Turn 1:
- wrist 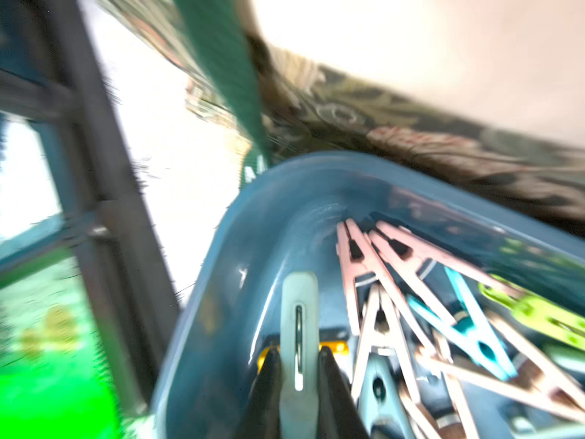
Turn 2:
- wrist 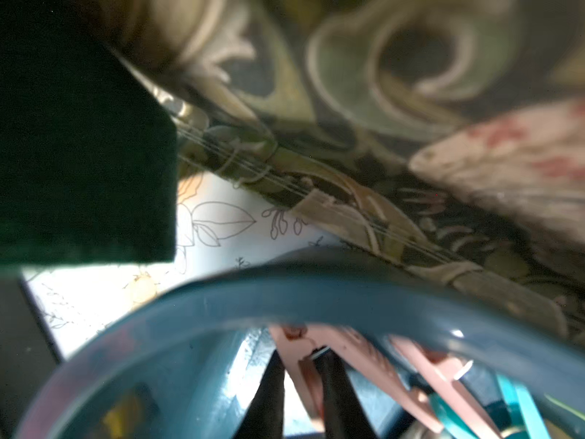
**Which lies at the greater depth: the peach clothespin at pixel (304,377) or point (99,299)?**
Point (99,299).

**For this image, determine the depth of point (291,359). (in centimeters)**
7.6 centimeters.

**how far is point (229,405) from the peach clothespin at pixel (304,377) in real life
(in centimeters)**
4.9 centimeters.

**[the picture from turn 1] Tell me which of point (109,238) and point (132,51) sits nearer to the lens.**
Point (109,238).

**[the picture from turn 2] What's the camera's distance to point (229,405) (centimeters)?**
10.4 centimeters.

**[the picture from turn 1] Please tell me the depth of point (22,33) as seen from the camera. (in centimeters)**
15.6 centimeters.

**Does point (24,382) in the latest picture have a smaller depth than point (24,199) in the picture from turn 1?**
Yes.

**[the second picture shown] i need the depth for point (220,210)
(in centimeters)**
9.7 centimeters.

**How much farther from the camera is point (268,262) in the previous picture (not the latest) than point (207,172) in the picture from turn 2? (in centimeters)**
5.3 centimeters.

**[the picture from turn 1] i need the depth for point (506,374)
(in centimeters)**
11.7 centimeters.

